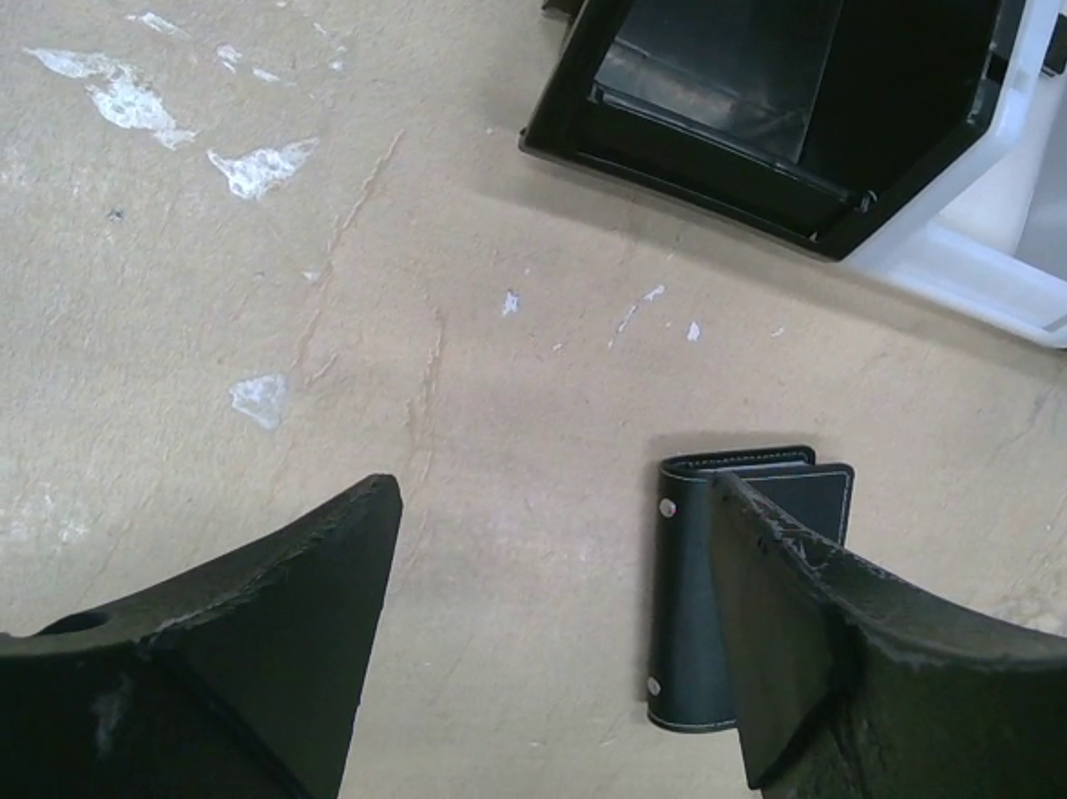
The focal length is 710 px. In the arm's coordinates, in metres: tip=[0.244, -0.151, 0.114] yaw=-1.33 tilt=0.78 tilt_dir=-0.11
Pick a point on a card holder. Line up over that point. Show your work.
Card holder: at (698, 602)
Spot straight below the gripper: (466, 412)
Error right in the image ≈ 0.084 m
Error up in the image ≈ -0.074 m
Image right, in the arm's axes = (cos(yaw), sin(yaw)) = (cos(-1.33), sin(-1.33)) = (0.238, -0.971)
Image up, in the arm's axes = (-sin(yaw), cos(yaw)) = (0.971, 0.238)
Move = error right * image right + error up * image up = 0.084 * (0.238, -0.971) + (-0.074) * (0.971, 0.238) = (-0.052, -0.099) m
New position = tip + move = (0.244, -0.151) + (-0.052, -0.099) = (0.192, -0.250) m
Distance to move = sqrt((-0.052)^2 + (-0.099)^2) = 0.112 m
Lined up before moving (within 0.02 m)? 0.112 >= 0.02, so no
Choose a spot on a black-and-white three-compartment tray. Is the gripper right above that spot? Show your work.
Black-and-white three-compartment tray: at (797, 202)
Spot straight below the gripper: (466, 412)
Error right in the image ≈ 0.101 m
Error up in the image ≈ 0.071 m
Image right, in the arm's axes = (cos(yaw), sin(yaw)) = (cos(-1.33), sin(-1.33)) = (0.238, -0.971)
Image up, in the arm's axes = (-sin(yaw), cos(yaw)) = (0.971, 0.238)
Move = error right * image right + error up * image up = 0.101 * (0.238, -0.971) + 0.071 * (0.971, 0.238) = (0.093, -0.081) m
New position = tip + move = (0.244, -0.151) + (0.093, -0.081) = (0.337, -0.232) m
Distance to move = sqrt(0.093^2 + (-0.081)^2) = 0.123 m
Lined up (within 0.02 m)? 0.123 >= 0.02, so no
